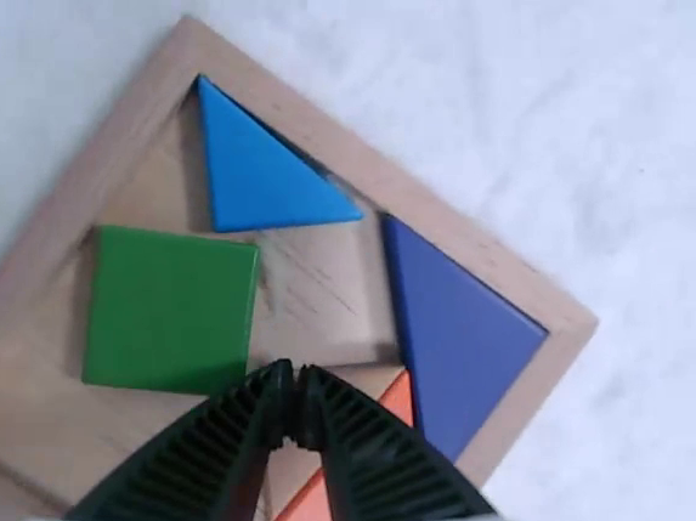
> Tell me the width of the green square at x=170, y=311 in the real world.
3.8 centimetres
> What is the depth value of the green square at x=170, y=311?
12.8 centimetres
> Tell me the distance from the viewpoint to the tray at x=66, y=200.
13.0 centimetres
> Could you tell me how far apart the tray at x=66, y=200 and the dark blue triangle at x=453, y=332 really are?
9.7 centimetres
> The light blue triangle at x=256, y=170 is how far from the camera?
12.7 centimetres
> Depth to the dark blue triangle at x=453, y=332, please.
13.2 centimetres
